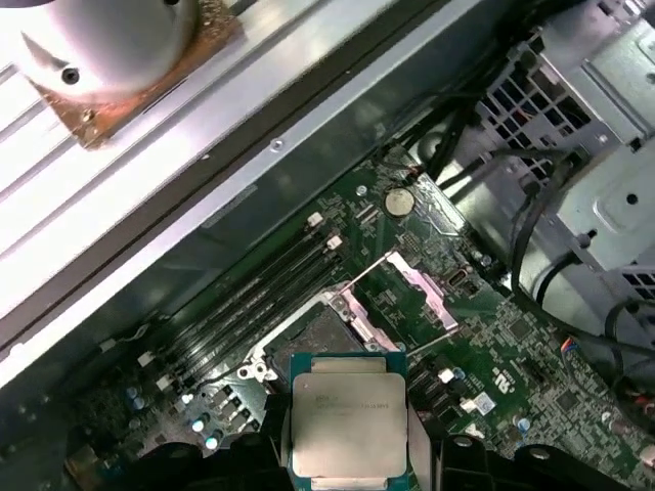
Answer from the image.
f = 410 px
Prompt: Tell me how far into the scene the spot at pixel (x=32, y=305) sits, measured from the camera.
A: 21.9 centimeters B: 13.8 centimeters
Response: B

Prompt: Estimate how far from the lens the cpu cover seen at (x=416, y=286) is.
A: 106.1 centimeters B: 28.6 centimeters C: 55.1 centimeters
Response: B

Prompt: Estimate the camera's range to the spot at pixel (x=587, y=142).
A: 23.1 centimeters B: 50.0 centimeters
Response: A

